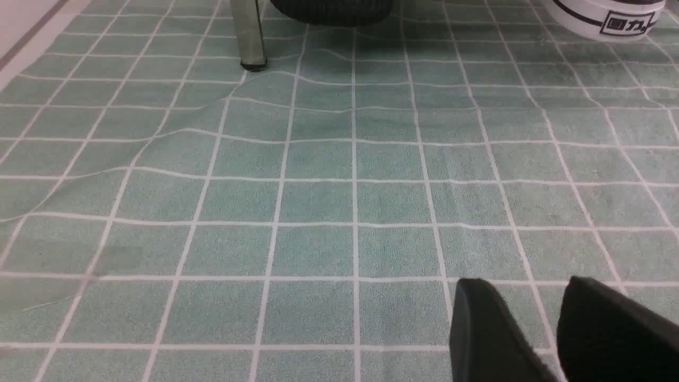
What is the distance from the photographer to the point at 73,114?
0.377 meters

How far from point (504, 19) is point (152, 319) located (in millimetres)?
471

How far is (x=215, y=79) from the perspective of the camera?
16.54 inches

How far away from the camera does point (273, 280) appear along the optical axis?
265 mm

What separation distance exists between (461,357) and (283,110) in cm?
31.4

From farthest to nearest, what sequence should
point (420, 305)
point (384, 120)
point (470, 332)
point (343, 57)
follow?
point (343, 57), point (384, 120), point (420, 305), point (470, 332)

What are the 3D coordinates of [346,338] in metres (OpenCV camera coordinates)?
(0.002, 0.071, 0.241)

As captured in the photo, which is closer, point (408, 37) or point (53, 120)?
point (53, 120)

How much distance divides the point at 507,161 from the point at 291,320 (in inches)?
7.66

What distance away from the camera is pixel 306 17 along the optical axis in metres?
0.333

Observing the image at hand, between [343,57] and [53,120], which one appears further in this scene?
[343,57]

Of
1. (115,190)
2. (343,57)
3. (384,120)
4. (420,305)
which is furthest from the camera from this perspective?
(343,57)

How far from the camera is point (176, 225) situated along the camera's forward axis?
0.963 feet

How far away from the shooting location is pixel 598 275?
272mm

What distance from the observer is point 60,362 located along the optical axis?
0.230 meters

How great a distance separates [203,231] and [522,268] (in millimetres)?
188

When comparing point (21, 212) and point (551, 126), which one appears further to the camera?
point (551, 126)

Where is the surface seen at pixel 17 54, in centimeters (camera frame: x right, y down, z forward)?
(-30.2, -13.3, 44.6)

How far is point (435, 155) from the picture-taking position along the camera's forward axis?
0.347 metres

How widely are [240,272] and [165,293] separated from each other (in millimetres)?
40

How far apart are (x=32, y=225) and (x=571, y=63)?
462mm

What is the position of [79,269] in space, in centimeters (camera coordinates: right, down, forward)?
(-14.7, 4.1, 26.9)

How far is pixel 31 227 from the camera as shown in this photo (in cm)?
29.1
